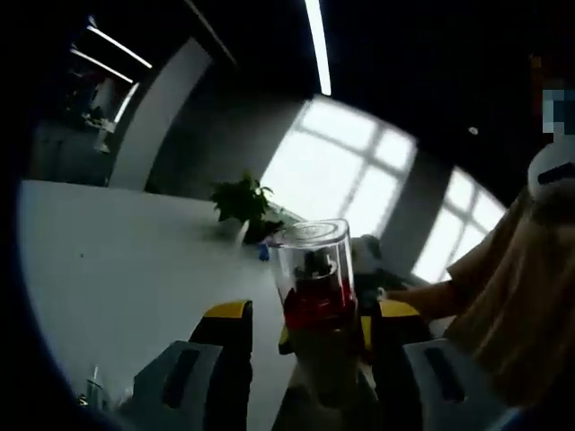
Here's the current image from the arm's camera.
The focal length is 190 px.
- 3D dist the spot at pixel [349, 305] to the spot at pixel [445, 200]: 2.75 metres
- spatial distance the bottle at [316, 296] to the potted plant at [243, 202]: 0.98 metres
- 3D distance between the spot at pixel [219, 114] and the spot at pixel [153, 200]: 2.32 metres
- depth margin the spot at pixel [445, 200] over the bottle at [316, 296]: 2.00 metres
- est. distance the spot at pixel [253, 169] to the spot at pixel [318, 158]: 0.88 metres
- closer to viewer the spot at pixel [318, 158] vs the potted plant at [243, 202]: the potted plant at [243, 202]
